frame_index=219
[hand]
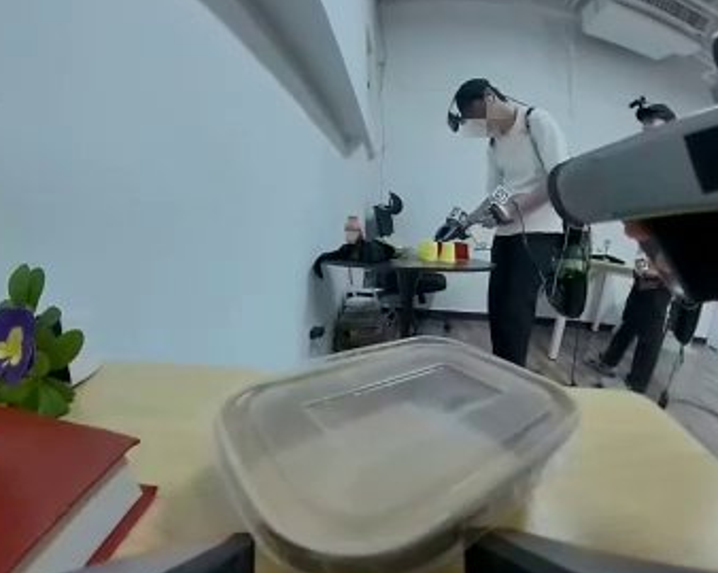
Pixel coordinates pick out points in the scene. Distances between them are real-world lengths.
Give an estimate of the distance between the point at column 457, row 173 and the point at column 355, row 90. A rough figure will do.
Around 172 centimetres
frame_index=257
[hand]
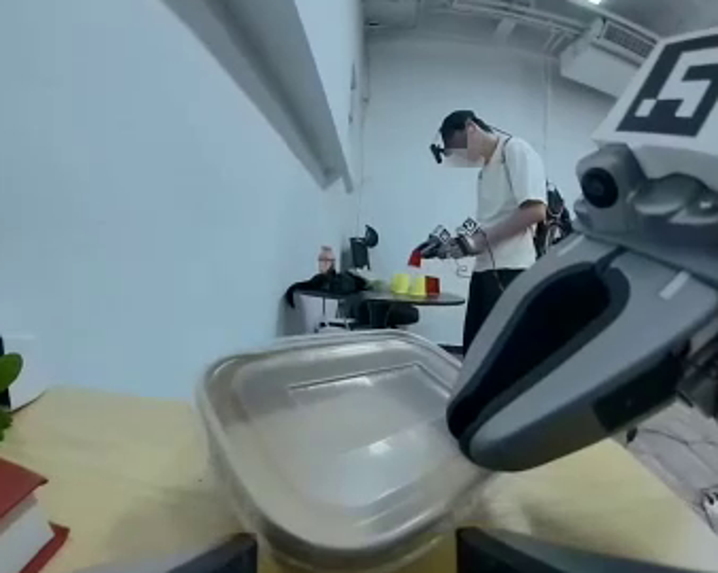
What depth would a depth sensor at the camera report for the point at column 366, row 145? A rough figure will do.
Around 299 centimetres
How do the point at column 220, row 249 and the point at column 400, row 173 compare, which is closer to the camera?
The point at column 220, row 249
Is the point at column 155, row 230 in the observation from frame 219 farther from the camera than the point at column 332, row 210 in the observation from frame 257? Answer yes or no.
No
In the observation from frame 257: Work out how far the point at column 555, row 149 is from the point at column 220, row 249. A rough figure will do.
Around 336 centimetres
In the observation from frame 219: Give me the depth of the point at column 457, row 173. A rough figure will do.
Around 290 centimetres
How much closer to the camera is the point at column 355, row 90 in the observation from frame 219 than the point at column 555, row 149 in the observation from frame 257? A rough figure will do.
148 centimetres
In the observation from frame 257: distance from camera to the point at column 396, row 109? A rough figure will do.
Around 295 centimetres
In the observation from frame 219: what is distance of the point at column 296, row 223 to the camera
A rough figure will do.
Around 118 centimetres
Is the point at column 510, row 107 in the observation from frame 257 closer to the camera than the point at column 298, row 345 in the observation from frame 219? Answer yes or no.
No
